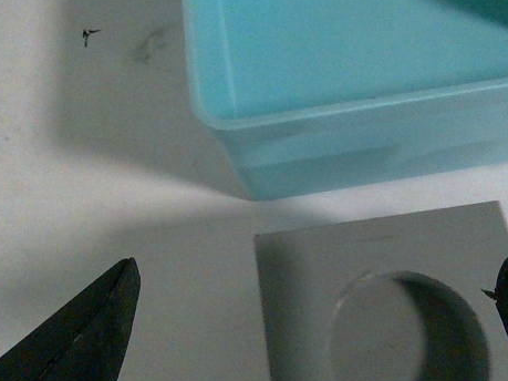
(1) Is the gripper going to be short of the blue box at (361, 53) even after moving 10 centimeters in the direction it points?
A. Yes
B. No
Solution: A
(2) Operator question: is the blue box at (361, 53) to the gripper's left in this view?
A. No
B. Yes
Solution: A
